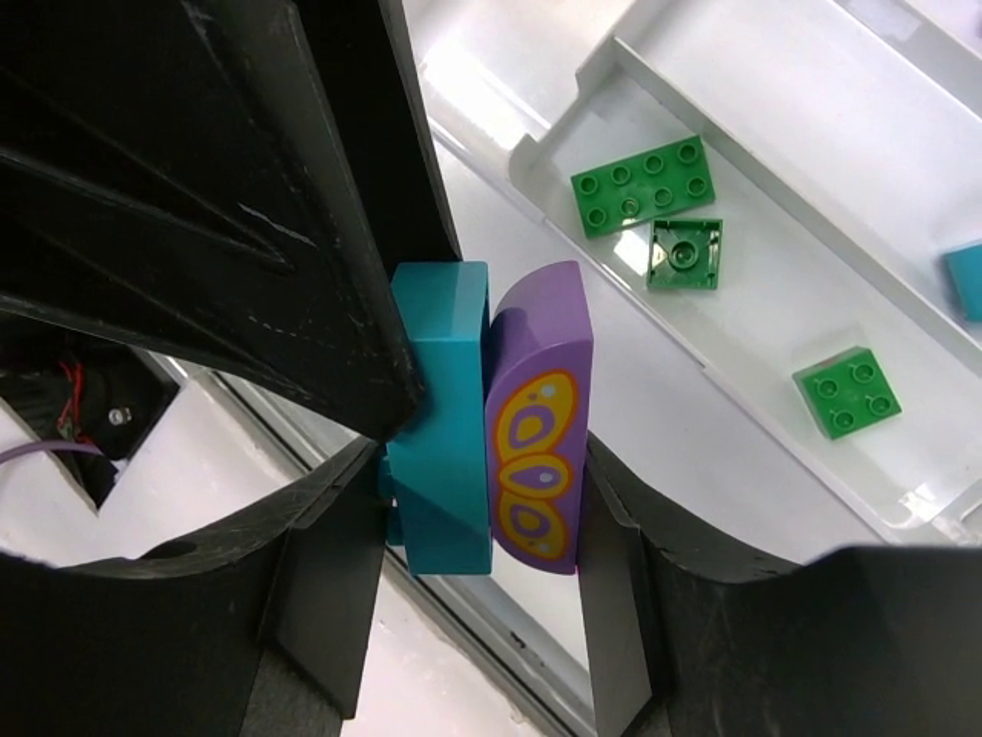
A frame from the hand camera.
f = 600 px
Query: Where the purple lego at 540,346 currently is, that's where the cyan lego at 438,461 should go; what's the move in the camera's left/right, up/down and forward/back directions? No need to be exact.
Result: 2 cm right, then 2 cm up, then 1 cm back.
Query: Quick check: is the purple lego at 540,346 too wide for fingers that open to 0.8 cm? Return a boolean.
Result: True
